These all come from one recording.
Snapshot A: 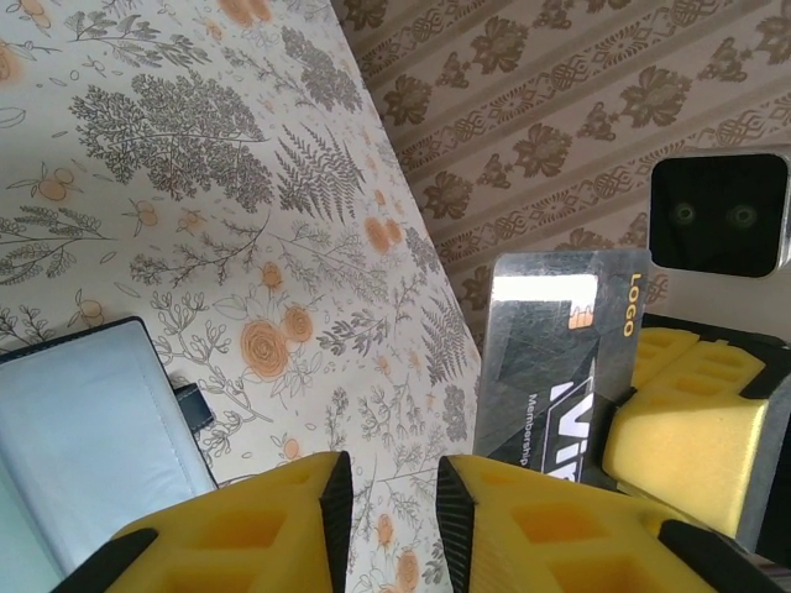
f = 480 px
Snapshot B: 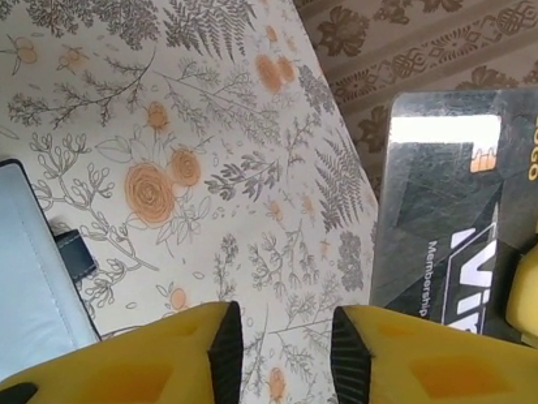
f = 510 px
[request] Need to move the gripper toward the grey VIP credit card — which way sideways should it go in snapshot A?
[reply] right
